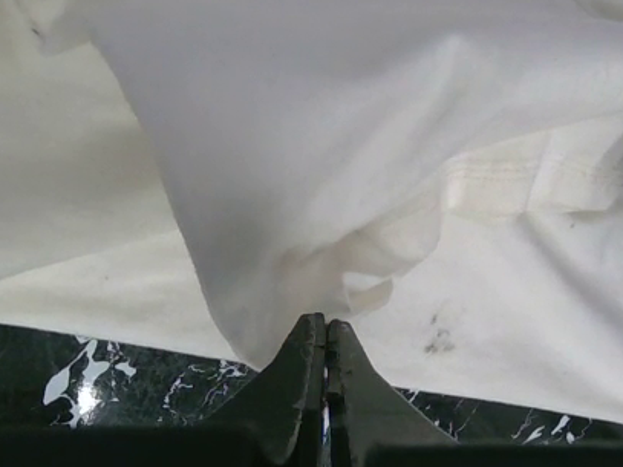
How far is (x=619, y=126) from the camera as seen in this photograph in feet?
0.684

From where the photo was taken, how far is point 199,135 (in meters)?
0.150

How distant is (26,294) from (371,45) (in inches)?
4.87

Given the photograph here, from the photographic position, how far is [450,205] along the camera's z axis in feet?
0.696

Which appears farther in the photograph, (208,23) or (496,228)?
(496,228)

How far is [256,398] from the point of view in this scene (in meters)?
0.090

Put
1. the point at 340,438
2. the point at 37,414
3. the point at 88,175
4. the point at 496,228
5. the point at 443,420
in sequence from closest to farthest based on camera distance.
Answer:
the point at 340,438 < the point at 88,175 < the point at 37,414 < the point at 496,228 < the point at 443,420

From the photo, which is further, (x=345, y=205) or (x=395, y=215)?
(x=395, y=215)

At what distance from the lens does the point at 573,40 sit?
156 mm

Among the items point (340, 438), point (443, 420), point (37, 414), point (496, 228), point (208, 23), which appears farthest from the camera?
point (443, 420)

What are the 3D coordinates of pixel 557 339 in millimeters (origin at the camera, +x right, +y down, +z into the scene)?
(119, 51, 281)

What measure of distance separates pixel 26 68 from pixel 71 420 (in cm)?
12.4

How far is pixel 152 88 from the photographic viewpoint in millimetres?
149

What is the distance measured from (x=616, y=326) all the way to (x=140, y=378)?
0.231 m

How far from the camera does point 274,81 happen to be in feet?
0.491

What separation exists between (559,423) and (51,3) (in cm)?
32.1

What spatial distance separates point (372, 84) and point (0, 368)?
148mm

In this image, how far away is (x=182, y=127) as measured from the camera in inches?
5.91

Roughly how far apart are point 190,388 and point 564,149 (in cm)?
16.2

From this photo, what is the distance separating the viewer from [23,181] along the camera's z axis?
0.169 metres

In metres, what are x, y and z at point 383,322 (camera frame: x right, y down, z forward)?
(0.029, 0.036, 0.238)

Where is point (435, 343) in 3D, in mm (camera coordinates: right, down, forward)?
(54, 48, 256)

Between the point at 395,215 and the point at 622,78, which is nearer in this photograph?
the point at 622,78
